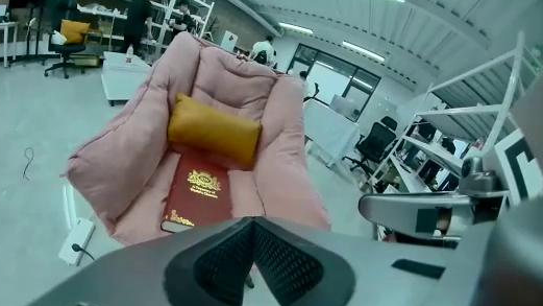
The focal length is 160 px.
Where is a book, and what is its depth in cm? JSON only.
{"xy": [199, 194], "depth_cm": 41.2}
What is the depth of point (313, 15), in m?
3.432
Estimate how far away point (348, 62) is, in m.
4.366
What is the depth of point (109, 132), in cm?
27.8
